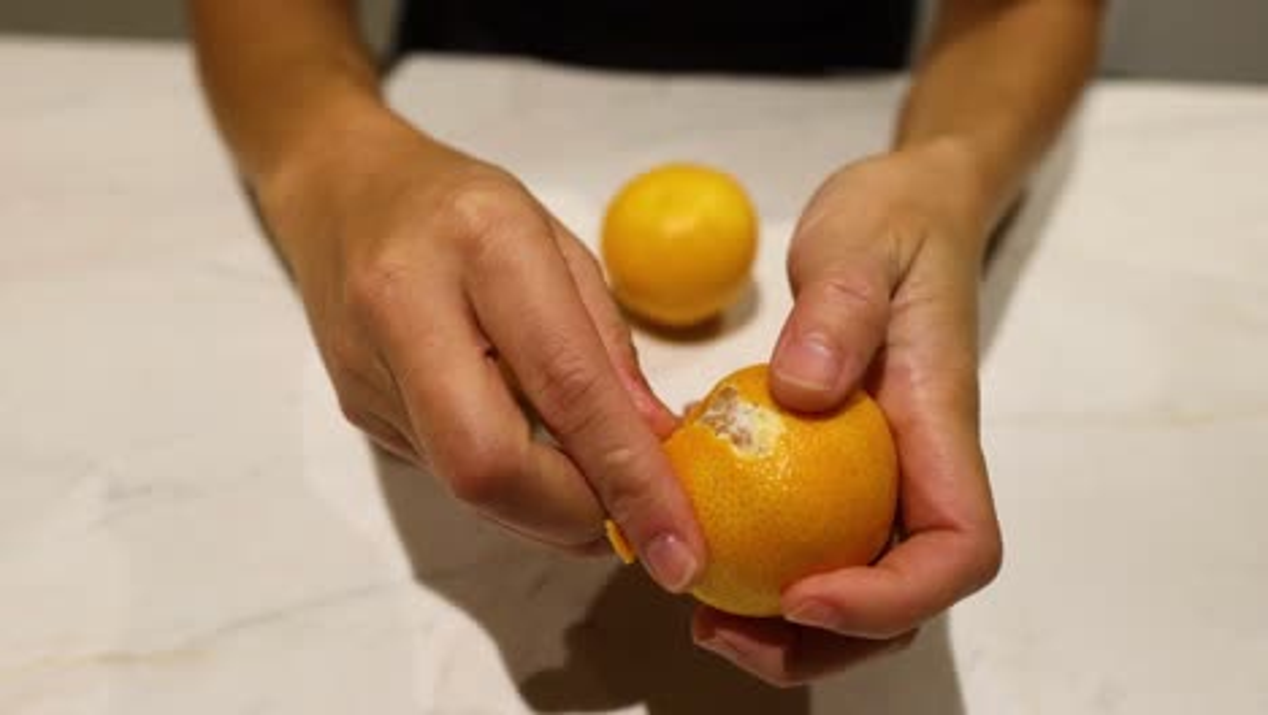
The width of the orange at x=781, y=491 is 7.2 centimeters.
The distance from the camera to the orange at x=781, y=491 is 45.2 centimeters.
